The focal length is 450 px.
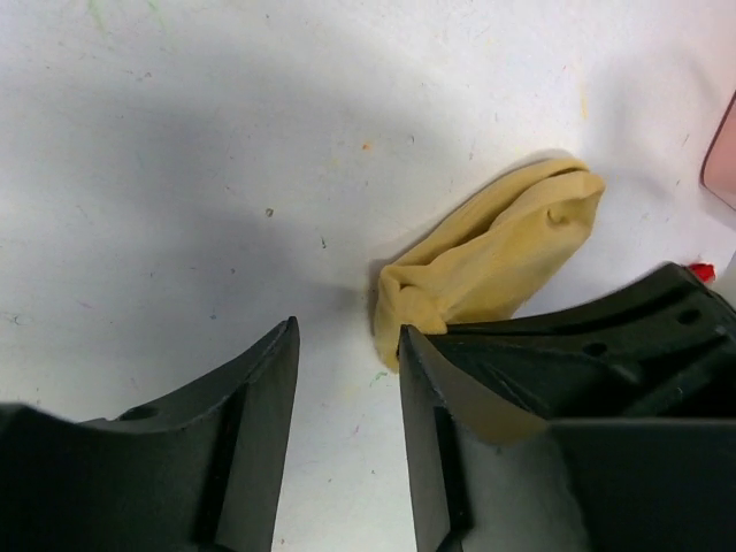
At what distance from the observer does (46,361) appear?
126 millimetres

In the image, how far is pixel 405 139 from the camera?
0.174 metres

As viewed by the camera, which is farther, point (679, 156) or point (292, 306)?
point (679, 156)

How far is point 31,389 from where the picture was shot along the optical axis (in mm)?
127

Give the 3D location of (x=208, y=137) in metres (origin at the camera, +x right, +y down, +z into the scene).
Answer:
(-0.046, -0.041, 0.131)

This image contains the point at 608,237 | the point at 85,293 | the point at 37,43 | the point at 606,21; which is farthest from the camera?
the point at 608,237

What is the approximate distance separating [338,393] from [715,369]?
14.4 centimetres

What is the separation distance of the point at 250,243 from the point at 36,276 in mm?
60

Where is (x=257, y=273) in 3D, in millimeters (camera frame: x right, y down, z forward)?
(-38, -2, 157)

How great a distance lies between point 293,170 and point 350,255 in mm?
43

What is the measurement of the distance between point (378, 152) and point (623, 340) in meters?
0.116

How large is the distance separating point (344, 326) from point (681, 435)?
0.531ft

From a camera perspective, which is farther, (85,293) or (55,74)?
(85,293)

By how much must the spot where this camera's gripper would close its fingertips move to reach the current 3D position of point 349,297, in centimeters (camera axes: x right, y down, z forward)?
(-0.1, -1.0, 3.7)

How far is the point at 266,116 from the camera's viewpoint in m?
0.138

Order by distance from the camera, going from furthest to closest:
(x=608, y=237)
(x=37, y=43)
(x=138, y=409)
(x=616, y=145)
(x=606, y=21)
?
(x=608, y=237) > (x=616, y=145) > (x=606, y=21) > (x=37, y=43) > (x=138, y=409)

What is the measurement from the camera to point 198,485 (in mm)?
62

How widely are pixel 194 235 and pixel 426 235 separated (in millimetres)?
94

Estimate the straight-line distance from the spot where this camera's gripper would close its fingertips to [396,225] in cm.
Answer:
5.8

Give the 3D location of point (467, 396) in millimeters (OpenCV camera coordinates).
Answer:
(19, 22, 85)

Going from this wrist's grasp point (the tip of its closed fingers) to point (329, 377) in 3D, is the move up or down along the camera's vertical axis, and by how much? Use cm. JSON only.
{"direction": "down", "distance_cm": 2.6}

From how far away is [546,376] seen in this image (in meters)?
0.181

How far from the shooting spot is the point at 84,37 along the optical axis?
4.16 inches

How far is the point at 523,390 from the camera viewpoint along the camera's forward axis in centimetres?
18.5

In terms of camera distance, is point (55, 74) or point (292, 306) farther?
point (292, 306)

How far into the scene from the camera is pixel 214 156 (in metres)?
0.134

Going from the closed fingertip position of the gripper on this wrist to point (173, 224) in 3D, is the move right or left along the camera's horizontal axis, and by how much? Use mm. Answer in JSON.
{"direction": "left", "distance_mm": 52}
